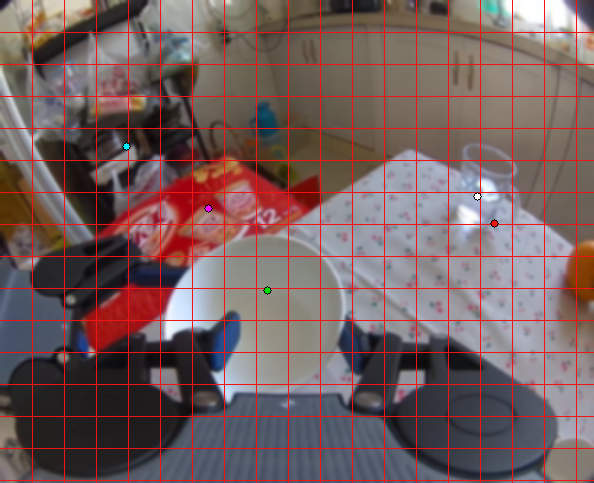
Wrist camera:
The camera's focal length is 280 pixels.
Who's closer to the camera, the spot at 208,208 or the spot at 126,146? the spot at 208,208
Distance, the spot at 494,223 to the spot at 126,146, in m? approximately 1.261m
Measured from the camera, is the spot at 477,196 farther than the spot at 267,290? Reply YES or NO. YES
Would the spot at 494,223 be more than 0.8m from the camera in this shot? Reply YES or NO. NO
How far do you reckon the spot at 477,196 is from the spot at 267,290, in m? approximately 0.303m
